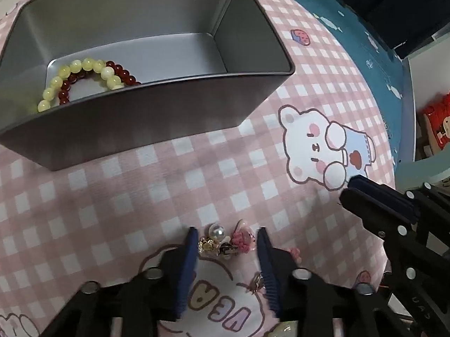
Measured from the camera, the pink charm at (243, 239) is 14cm away.
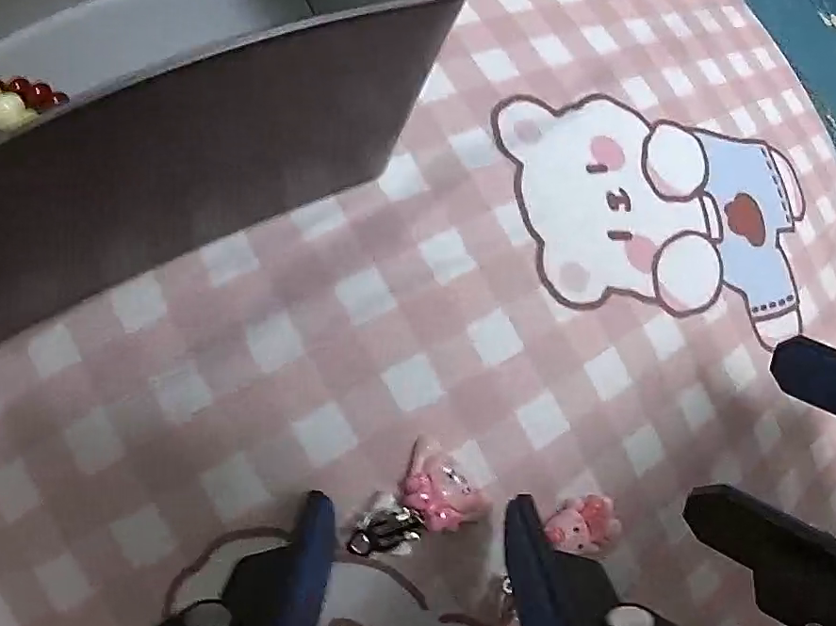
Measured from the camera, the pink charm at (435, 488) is 13cm away.
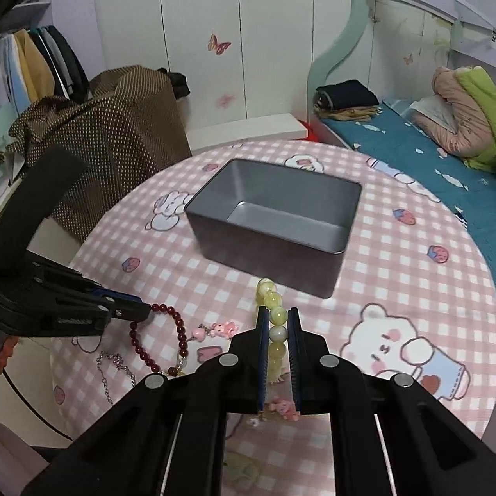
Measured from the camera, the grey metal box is 28cm away.
